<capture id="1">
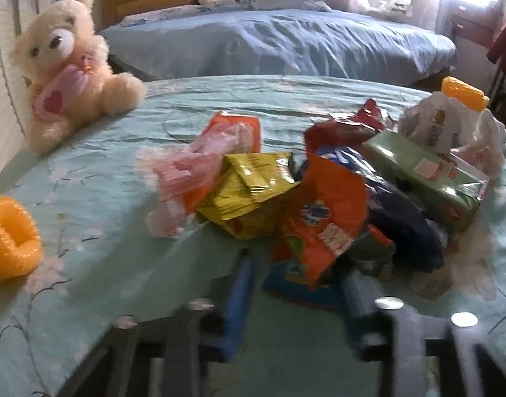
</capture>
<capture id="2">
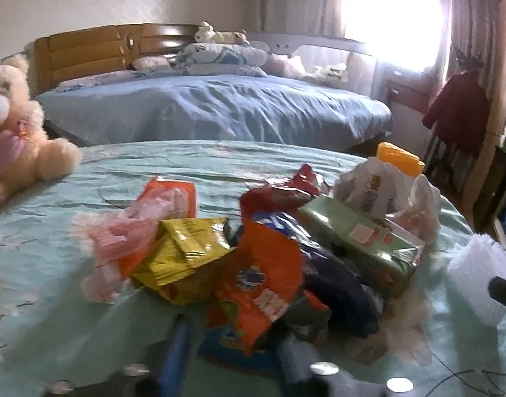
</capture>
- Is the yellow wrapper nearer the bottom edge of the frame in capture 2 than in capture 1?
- yes
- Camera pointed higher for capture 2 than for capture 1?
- yes
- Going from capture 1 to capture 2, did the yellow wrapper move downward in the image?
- yes
